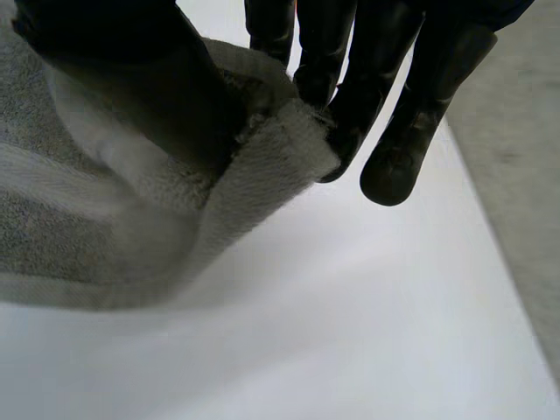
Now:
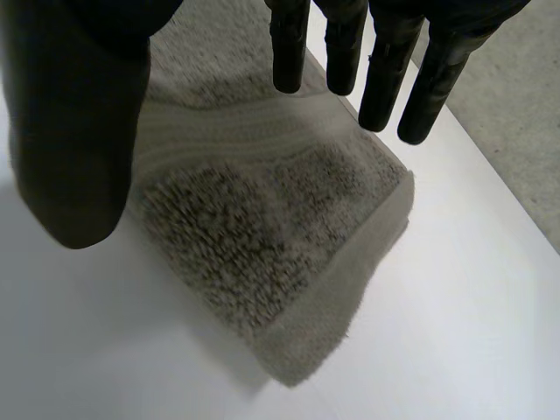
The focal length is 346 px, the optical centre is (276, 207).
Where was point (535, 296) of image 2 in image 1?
[481, 406]
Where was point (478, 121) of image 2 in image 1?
[509, 238]
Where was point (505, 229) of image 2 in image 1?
[484, 342]
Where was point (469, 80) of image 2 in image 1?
[510, 201]
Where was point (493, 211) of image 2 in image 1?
[478, 324]
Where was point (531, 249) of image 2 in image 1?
[510, 368]
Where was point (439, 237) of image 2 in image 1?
[396, 333]
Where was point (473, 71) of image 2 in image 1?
[515, 195]
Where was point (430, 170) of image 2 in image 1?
[421, 277]
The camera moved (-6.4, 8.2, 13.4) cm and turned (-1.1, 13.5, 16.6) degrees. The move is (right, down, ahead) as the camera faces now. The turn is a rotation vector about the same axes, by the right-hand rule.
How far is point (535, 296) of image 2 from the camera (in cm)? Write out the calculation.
Match in image 1: (481, 406)
Lens distortion: small
With the camera's turn undone = (481, 406) rotated by (1.1, -13.5, -16.6) degrees = (422, 328)
Disparity in x = 422 - 535 = -113 px
Pixels from centre = 422 - 276 = 146 px
Depth = (focal length * move right - pixels from centre * move ahead) / disparity = (346 * (-6.4) - 146 * 13.4) / (-113) = (-2214.4 - 1956.4) / (-113) = -4170.8 / (-113) = 36.9 cm
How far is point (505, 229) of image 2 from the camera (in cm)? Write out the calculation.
Match in image 1: (484, 342)
Lens distortion: small
With the camera's turn undone = (484, 342) rotated by (1.1, -13.5, -16.6) degrees = (410, 274)
Disparity in x = 410 - 505 = -95 px
Pixels from centre = 410 - 276 = 134 px
Depth = (focal length * move right - pixels from centre * move ahead) / disparity = (346 * (-6.4) - 134 * 13.4) / (-95) = (-2214.4 - 1795.6) / (-95) = -4010 / (-95) = 42.2 cm
